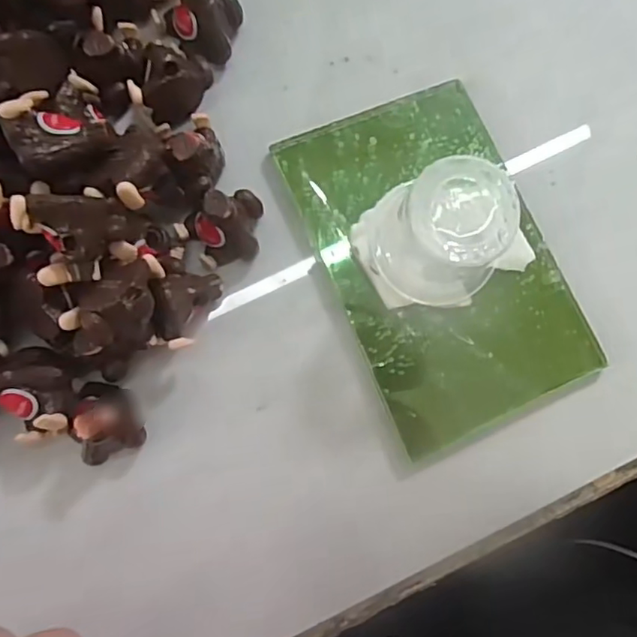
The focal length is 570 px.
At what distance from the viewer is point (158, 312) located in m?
0.16

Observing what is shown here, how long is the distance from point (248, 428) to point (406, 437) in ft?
0.16

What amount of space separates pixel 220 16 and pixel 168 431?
12.3 cm

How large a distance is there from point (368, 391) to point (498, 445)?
0.04 m

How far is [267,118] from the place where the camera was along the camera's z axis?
0.590 feet

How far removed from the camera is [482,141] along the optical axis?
0.17 metres

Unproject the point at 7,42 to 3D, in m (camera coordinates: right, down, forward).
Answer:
(-0.077, -0.068, 0.146)

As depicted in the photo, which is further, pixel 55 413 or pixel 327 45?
pixel 327 45

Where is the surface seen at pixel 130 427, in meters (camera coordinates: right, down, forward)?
(-0.052, 0.030, 0.162)

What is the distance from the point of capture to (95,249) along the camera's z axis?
14.4 cm

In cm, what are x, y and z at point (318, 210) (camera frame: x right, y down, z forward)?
(0.0, -3.3, 17.3)

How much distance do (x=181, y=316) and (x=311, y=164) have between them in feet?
0.20

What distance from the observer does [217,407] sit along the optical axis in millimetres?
173

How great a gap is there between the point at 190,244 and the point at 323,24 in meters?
0.08

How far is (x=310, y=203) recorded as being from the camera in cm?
17.4

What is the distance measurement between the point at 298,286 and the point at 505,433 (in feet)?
0.26

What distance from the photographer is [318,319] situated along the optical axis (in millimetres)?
175

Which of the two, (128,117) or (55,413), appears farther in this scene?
(128,117)

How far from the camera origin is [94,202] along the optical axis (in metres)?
0.14

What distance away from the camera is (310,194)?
17.3cm
